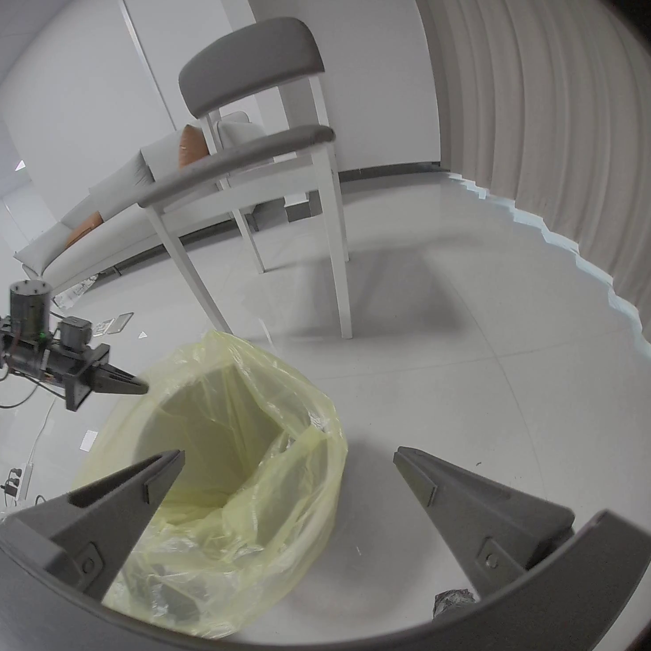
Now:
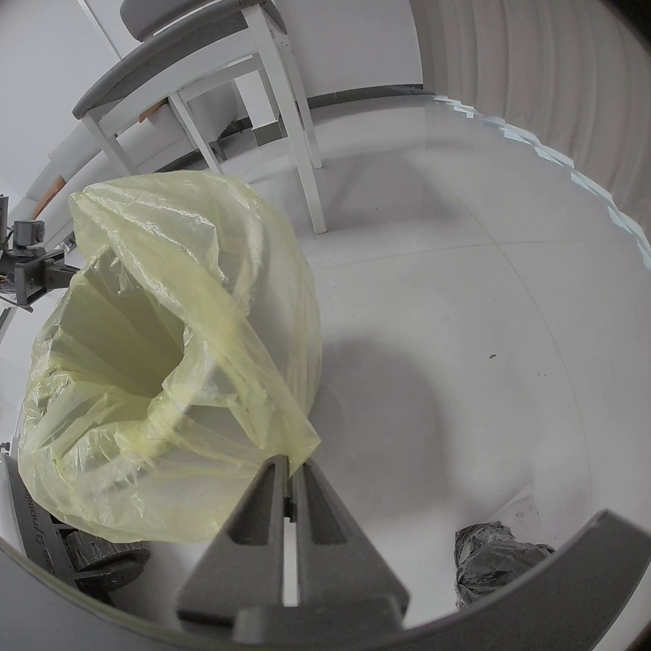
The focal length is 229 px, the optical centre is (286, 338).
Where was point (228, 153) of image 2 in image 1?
[260, 222]
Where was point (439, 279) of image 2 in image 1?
[443, 394]
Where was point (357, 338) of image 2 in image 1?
[373, 444]
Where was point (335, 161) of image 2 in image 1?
[360, 255]
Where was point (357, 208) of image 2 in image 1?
[379, 314]
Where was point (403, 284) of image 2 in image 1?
[413, 397]
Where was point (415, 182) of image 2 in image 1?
[431, 288]
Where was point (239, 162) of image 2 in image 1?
[270, 236]
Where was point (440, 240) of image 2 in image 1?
[448, 355]
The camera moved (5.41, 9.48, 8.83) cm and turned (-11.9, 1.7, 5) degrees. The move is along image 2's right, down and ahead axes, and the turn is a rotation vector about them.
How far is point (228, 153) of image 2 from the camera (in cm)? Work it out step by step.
Same point in image 1: (260, 222)
Lens distortion: too large to triangulate
Depth by eye ≈ 106.0 cm
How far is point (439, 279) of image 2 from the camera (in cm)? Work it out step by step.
Same point in image 1: (443, 394)
Lens distortion: too large to triangulate
Depth by eye ≈ 32.1 cm
